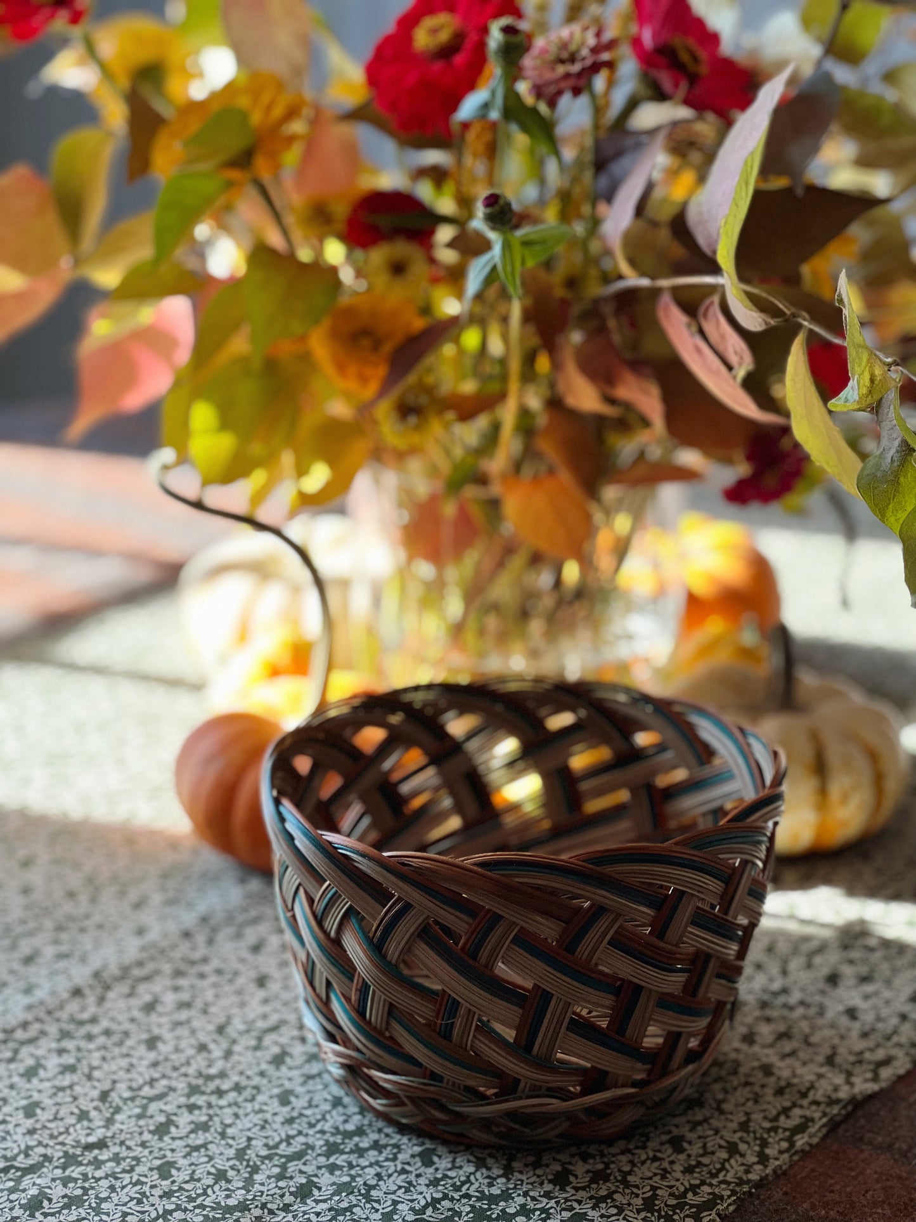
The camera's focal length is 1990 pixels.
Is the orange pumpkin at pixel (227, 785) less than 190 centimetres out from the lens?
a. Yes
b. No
a
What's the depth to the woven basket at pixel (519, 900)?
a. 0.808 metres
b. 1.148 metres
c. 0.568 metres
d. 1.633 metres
c
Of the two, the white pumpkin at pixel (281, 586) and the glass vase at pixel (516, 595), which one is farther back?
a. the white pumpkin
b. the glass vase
a
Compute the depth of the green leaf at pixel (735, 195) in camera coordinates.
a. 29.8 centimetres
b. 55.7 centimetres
b
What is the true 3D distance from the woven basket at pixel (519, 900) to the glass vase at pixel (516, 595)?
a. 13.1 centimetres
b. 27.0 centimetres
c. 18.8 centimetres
b
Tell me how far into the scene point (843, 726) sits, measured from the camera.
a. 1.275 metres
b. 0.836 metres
b
